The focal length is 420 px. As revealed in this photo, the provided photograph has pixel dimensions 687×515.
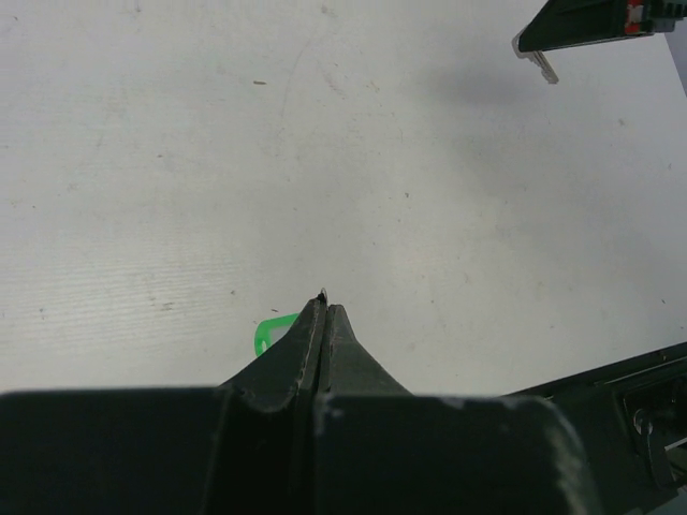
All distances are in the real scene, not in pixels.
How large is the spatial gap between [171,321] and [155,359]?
0.03 meters

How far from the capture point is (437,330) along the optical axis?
423 millimetres

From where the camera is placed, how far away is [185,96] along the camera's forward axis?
38.4 cm

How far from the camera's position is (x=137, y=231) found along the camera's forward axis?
0.34 metres

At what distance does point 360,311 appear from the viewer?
1.306 ft

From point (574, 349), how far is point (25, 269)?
53.9cm

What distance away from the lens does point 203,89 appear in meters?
0.39

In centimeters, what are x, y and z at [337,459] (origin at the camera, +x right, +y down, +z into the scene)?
(0.0, 1.4, 3.1)

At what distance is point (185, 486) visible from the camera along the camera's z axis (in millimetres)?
30

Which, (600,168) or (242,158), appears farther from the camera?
(600,168)

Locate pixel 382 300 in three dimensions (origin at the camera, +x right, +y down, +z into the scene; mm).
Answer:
(40, 37, 409)

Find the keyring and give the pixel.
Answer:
[271, 334]

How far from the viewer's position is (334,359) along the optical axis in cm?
9.1

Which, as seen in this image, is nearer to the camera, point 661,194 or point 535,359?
point 535,359

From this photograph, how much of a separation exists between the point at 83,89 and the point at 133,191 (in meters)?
0.10

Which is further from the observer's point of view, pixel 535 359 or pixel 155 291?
pixel 535 359

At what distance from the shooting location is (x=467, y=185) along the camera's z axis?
18.78 inches

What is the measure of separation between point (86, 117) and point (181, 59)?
0.337ft
